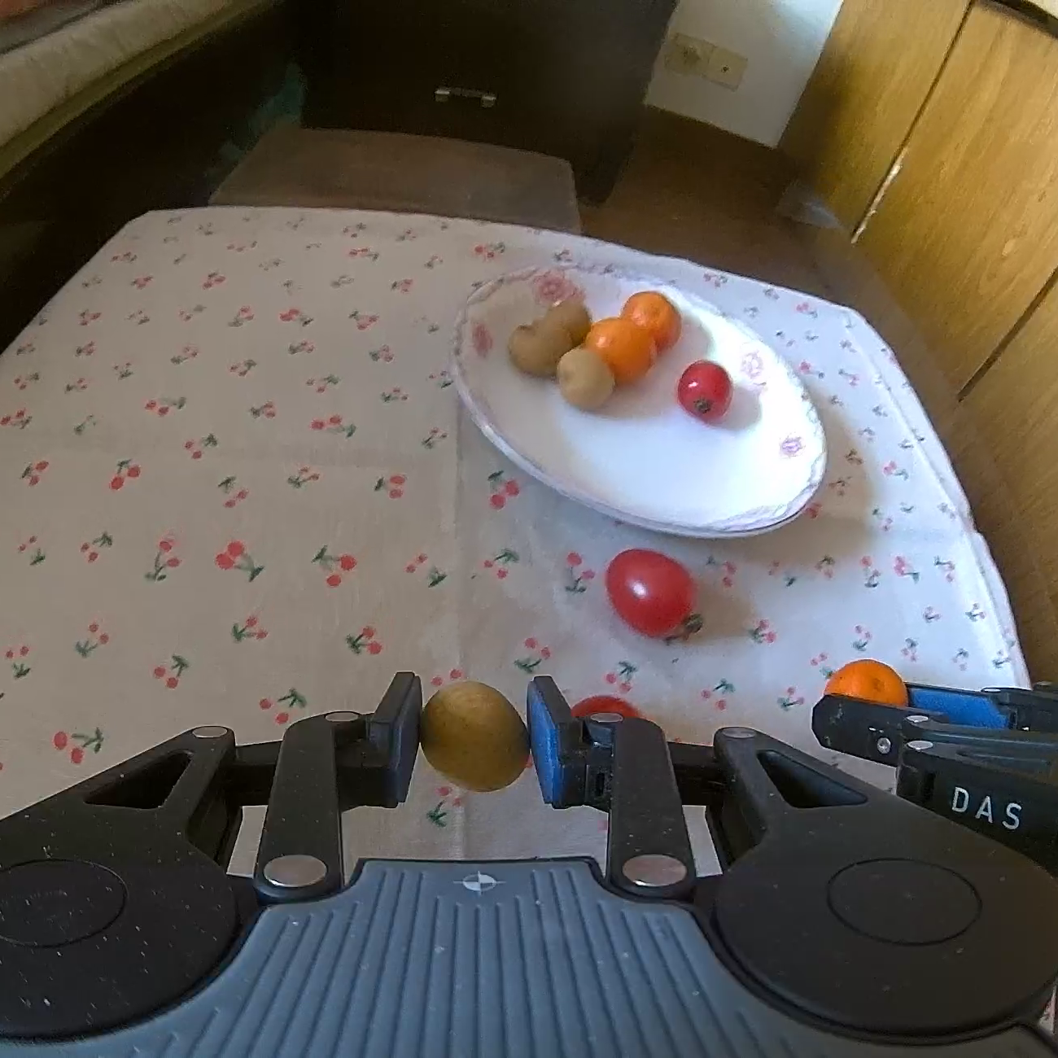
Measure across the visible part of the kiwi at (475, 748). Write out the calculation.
True size: about 2.8 cm
Edge pixels: (475, 681), (475, 792)
Size in the image = 792 - 681 = 111 px
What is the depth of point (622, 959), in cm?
4.7
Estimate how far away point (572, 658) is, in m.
0.22
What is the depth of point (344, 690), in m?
0.20
